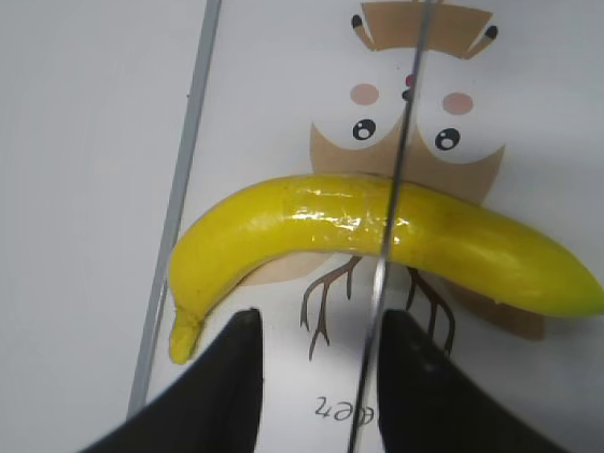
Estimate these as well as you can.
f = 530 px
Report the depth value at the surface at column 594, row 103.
22.6 cm.

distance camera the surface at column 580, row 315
20.4 cm.

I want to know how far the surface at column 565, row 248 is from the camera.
21.2 cm.

